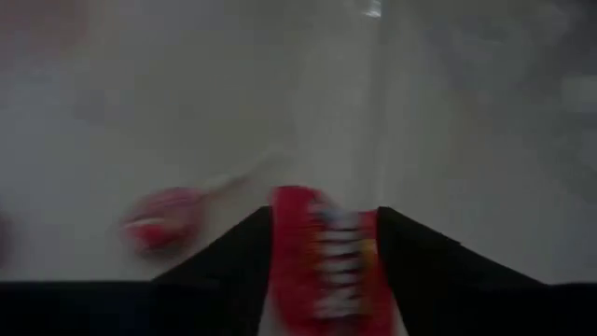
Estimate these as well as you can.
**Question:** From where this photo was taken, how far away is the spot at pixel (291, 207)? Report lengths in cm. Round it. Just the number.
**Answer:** 13

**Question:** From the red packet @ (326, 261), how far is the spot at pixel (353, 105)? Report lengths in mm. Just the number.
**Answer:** 113

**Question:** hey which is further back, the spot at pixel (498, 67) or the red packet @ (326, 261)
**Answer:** spot at pixel (498, 67)

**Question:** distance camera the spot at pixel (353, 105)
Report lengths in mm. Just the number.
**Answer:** 197

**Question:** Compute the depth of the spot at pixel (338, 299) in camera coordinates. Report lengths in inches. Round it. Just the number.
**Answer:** 5

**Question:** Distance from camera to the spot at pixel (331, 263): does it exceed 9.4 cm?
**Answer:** yes

